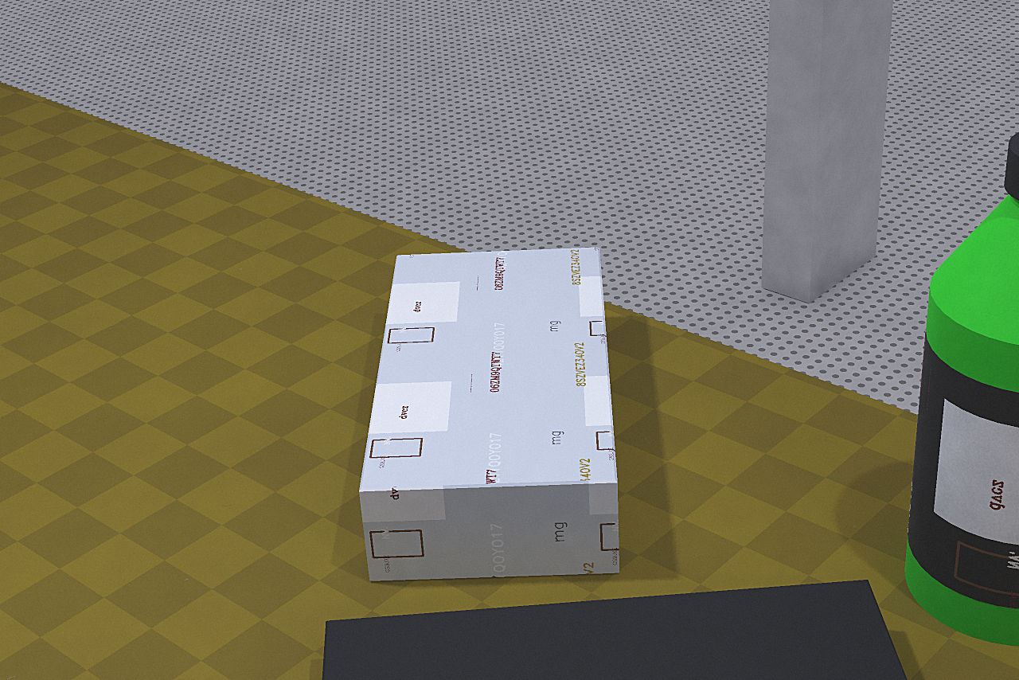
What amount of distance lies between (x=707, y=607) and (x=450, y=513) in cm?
9.2

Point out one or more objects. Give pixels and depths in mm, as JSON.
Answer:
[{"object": "box", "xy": [492, 420], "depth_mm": 572}]

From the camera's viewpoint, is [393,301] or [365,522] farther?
[393,301]

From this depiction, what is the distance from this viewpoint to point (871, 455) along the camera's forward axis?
0.610m

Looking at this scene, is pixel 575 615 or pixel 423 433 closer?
pixel 575 615

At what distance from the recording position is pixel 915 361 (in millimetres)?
2246

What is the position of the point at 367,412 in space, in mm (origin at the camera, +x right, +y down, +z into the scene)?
(-57, 29, 654)

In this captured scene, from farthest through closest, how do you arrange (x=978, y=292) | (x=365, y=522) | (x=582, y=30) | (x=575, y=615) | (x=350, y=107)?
(x=582, y=30) > (x=350, y=107) > (x=365, y=522) > (x=575, y=615) > (x=978, y=292)

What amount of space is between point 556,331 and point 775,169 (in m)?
1.764

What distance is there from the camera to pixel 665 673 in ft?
1.584

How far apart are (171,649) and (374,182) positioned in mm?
2352

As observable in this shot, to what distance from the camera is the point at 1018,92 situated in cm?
305.6

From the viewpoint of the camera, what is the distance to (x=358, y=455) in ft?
2.059

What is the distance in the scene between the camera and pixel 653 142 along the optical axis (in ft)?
9.657

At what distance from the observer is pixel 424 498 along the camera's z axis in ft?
1.775

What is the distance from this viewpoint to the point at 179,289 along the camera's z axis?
75.4 centimetres

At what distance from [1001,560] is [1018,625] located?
2.5cm

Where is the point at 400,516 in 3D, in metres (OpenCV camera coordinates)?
(-0.036, 0.059, 0.545)
